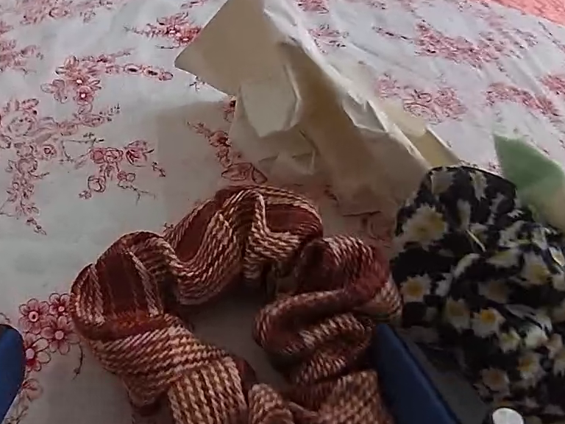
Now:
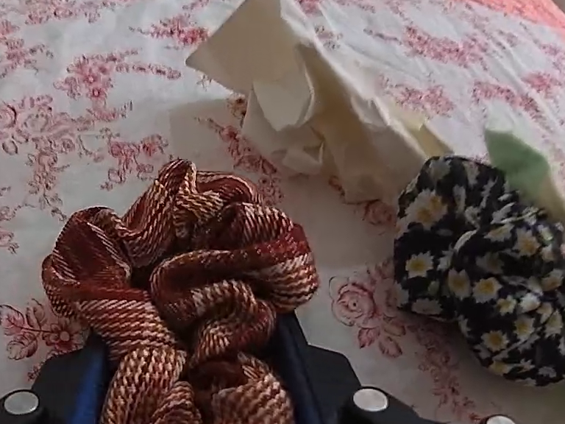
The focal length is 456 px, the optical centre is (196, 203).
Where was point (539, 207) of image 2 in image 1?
[552, 226]
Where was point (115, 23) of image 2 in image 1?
[110, 22]
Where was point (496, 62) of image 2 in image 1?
[512, 63]
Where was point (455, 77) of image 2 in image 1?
[468, 78]
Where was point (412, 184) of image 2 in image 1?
[411, 198]
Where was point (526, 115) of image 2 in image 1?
[543, 118]
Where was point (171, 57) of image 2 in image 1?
[163, 58]
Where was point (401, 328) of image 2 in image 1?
hidden
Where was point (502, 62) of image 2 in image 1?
[520, 62]
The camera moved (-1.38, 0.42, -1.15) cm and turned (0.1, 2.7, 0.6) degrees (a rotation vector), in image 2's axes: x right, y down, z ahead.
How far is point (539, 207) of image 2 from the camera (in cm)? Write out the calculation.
Same point in image 1: (552, 226)
Lens distortion: too large to triangulate
Depth by eye ≈ 11.1 cm
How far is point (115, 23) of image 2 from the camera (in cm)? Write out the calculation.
Same point in image 1: (110, 22)
Lens distortion: too large to triangulate
Depth by eye ≈ 25.4 cm
